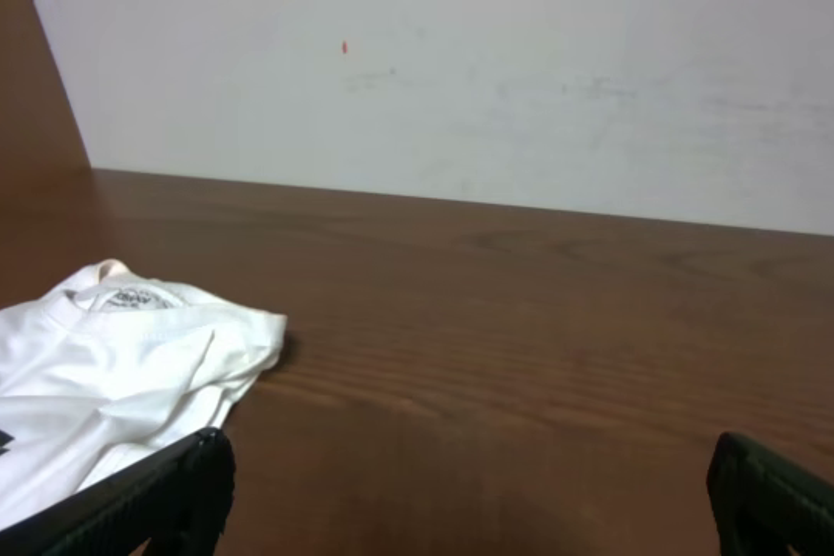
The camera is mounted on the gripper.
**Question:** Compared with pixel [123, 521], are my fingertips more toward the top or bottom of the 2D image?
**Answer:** top

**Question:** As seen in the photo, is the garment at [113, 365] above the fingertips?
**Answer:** yes

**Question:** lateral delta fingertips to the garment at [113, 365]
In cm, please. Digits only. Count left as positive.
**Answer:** +21.0

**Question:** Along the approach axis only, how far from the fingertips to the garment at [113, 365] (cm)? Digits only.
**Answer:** 17.3

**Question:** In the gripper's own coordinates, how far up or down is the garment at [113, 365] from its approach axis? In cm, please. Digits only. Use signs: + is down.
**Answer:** +10.5

